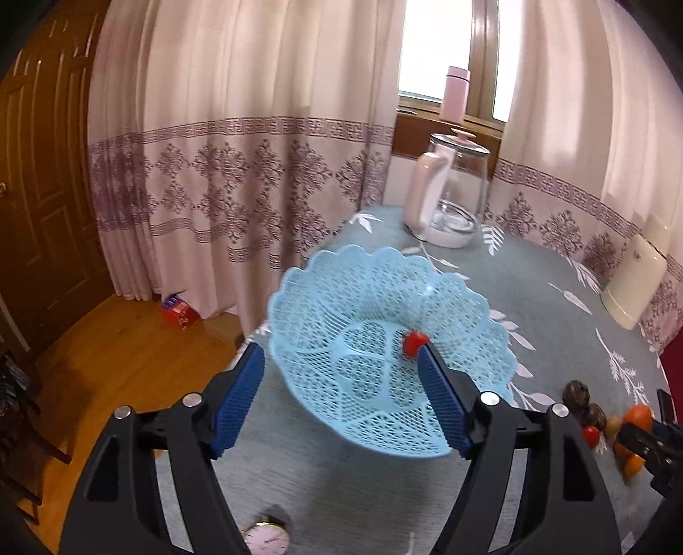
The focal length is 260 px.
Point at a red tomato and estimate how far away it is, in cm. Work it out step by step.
Location: (413, 340)
Opposite edges: (403, 354), (421, 332)
Span in the image = sqrt((421 - 403)^2 + (354 - 332)^2) = 28 px
True span ≈ 2.6 cm
Depth = focal length * true span / span in the image = 260 * 2.6 / 28 = 24.1 cm
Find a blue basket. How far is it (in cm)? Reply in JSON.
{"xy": [340, 316], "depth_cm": 25.9}
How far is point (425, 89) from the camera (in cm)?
62.0
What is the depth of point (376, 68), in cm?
47.1
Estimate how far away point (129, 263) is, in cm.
104.7
